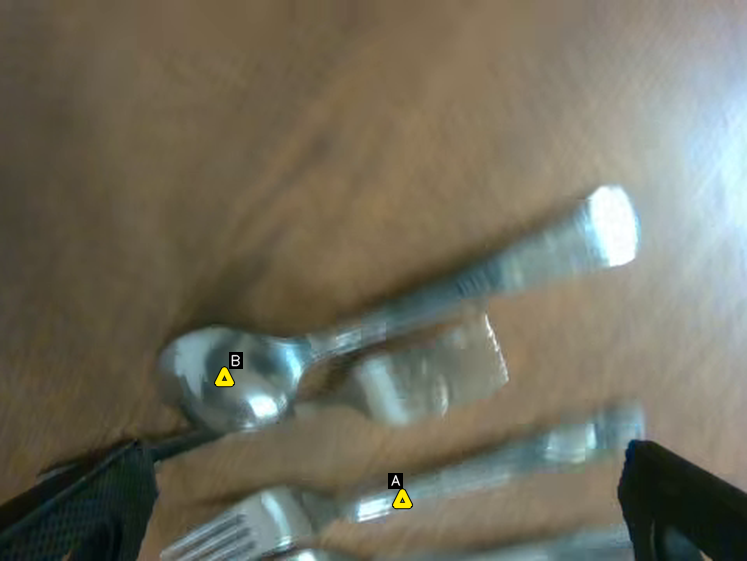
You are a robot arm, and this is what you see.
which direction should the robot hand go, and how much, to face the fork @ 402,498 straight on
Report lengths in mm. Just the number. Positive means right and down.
[8, 94]
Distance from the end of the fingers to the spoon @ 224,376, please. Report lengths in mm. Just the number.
121
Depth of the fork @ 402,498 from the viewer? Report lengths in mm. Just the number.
203
